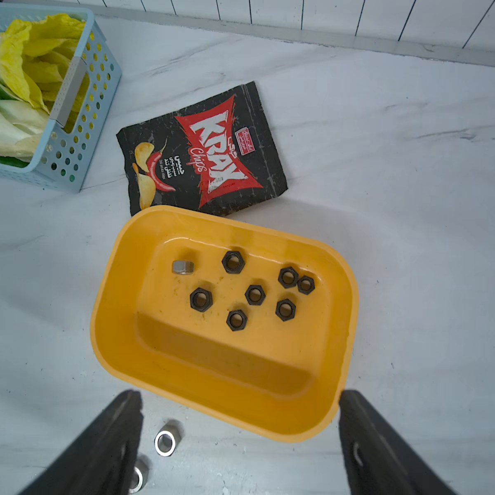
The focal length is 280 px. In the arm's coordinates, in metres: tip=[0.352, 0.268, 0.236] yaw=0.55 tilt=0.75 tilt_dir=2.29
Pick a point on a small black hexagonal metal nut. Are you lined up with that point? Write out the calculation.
Small black hexagonal metal nut: at (199, 296)
Spot straight below the gripper: (271, 354)
Gap right in the image ~ -0.083 m
Gap up in the image ~ 0.059 m
Image right, in the arm's axes = (cos(yaw), sin(yaw)) = (cos(0.55), sin(0.55)) = (0.853, 0.523)
Image up, in the arm's axes = (-sin(yaw), cos(yaw)) = (-0.523, 0.853)
Move = gap right * image right + gap up * image up = -0.083 * (0.853, 0.523) + 0.059 * (-0.523, 0.853) = (-0.102, 0.007) m
Target = tip + move = (0.352, 0.268) + (-0.102, 0.007) = (0.250, 0.275) m
Distance to move = sqrt((-0.102)**2 + 0.007**2) = 0.102 m
Lined up (within 0.02 m)? 0.102 >= 0.02, so no
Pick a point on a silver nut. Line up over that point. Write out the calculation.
Silver nut: at (183, 267)
Spot straight below the gripper: (271, 354)
Gap right in the image ~ -0.097 m
Gap up in the image ~ 0.087 m
Image right, in the arm's axes = (cos(yaw), sin(yaw)) = (cos(0.55), sin(0.55)) = (0.853, 0.523)
Image up, in the arm's axes = (-sin(yaw), cos(yaw)) = (-0.523, 0.853)
Move = gap right * image right + gap up * image up = -0.097 * (0.853, 0.523) + 0.087 * (-0.523, 0.853) = (-0.128, 0.023) m
Target = tip + move = (0.352, 0.268) + (-0.128, 0.023) = (0.224, 0.291) m
Distance to move = sqrt((-0.128)**2 + 0.023**2) = 0.130 m
Lined up to begin with (within 0.02 m)? 0.130 >= 0.02, so no
